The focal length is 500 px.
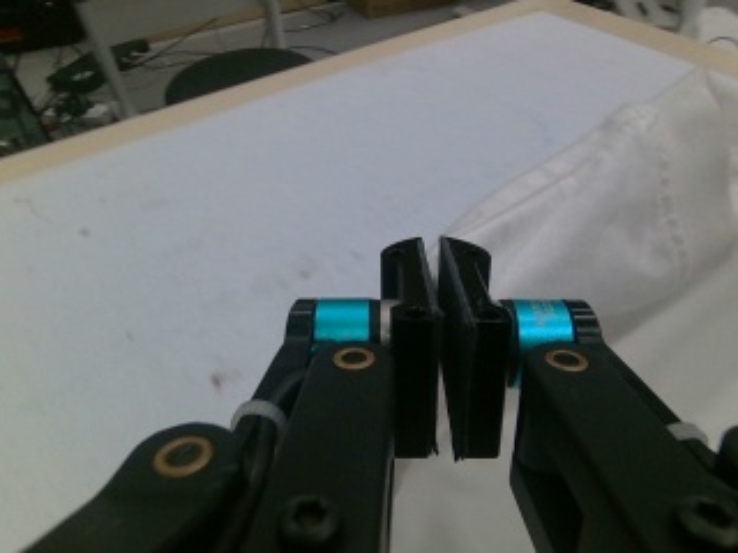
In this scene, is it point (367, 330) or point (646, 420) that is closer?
point (646, 420)

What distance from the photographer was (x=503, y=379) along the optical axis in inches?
3.29

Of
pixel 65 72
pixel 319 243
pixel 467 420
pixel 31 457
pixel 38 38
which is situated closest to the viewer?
pixel 467 420

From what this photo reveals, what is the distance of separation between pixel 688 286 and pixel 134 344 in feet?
0.953

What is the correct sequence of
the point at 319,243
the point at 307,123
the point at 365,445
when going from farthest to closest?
the point at 307,123 > the point at 319,243 > the point at 365,445

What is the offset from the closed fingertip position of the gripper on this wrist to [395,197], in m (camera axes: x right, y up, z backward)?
(0.004, 0.054, -0.216)

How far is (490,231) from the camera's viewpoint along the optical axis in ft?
0.605

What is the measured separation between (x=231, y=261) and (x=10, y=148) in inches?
59.55

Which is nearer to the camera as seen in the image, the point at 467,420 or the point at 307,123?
the point at 467,420

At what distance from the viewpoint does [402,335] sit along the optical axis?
0.082m

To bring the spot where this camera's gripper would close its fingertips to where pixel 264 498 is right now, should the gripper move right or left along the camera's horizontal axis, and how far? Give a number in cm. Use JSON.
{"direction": "left", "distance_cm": 2.5}

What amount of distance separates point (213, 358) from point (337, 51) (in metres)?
2.191

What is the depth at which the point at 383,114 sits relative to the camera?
403 millimetres

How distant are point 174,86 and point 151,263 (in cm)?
84.7

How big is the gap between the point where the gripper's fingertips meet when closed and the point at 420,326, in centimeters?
3.0

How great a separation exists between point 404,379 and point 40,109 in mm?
2143

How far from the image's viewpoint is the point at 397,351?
0.273 ft

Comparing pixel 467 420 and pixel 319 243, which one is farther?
pixel 319 243

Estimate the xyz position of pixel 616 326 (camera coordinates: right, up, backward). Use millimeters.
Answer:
(124, -25, -245)

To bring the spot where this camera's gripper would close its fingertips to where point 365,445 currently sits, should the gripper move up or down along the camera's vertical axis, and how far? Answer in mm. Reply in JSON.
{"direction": "down", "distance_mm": 18}

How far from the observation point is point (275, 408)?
7.2cm

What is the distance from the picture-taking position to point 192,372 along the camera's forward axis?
242mm

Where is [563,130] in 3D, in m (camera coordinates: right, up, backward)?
(0.147, 0.110, -0.371)

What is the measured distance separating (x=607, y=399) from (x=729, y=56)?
1.990 feet

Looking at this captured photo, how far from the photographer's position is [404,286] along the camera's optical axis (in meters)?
0.093

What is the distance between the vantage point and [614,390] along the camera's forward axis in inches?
2.60

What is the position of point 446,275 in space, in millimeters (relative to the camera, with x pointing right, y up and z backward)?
(16, 0, -102)
